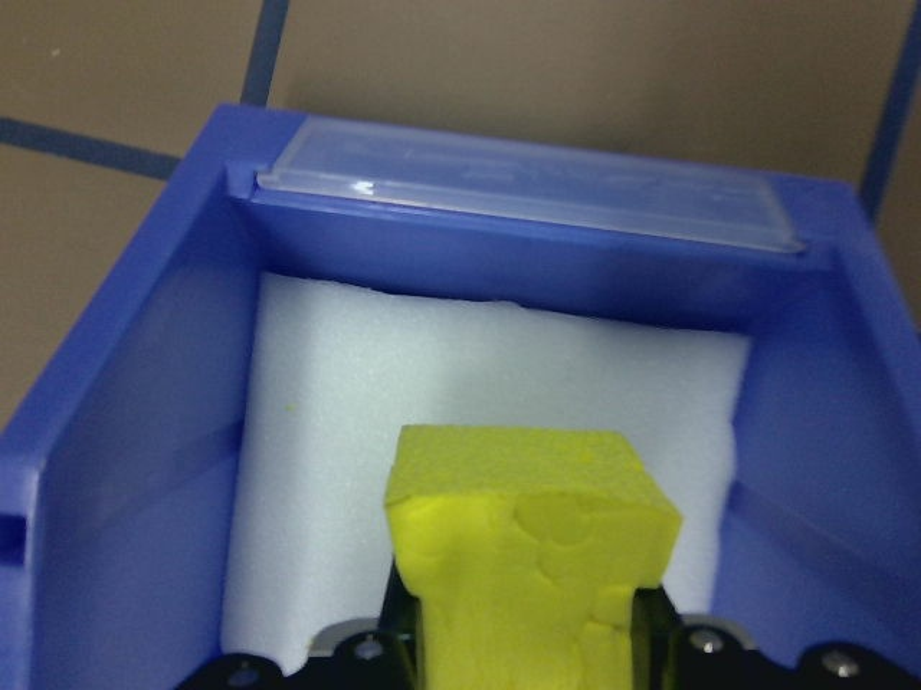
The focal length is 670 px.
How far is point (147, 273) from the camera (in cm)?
16.8
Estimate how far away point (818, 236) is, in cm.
20.6
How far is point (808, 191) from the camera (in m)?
0.222
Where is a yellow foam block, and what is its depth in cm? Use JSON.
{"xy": [528, 532], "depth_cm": 13.2}
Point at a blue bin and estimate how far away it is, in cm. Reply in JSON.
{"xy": [120, 449], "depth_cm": 16.1}
